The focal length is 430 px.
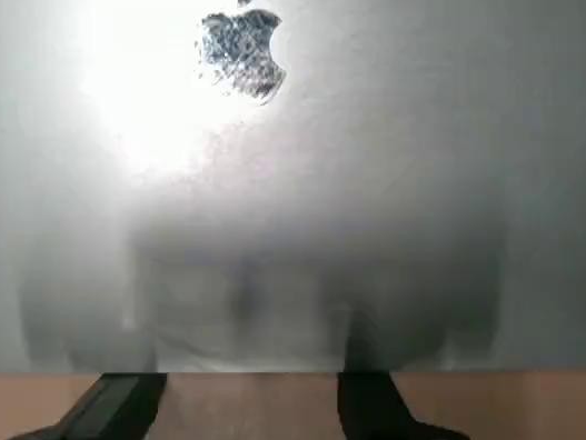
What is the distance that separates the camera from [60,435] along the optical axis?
3.55 inches

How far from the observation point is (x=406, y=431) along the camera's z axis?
3.74 inches

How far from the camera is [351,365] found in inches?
5.08

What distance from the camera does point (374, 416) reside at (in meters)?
0.103

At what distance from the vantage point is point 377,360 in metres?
0.129

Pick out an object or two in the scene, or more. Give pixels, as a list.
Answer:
- lid (274, 187)
